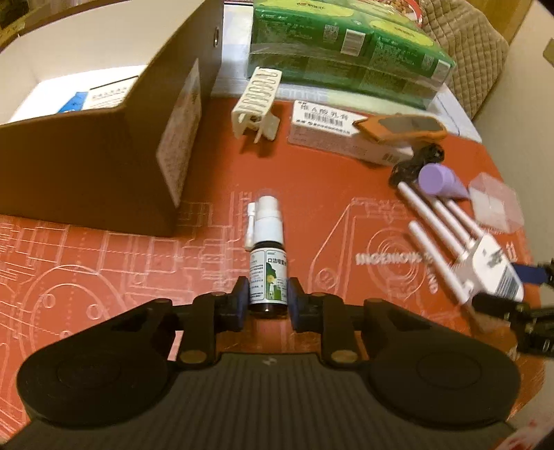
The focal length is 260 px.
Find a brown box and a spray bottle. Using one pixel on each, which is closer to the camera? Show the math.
Brown box: at (108, 168), depth ≈ 10.7 cm
Spray bottle: at (264, 232), depth ≈ 17.3 cm
Depths: 10.7 < 17.3
Closer: brown box
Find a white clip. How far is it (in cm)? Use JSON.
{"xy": [251, 113], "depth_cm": 18.9}
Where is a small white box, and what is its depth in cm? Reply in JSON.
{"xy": [320, 127], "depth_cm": 22.1}
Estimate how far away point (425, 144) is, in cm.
23.6
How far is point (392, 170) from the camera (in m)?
0.227
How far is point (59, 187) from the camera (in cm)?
11.9
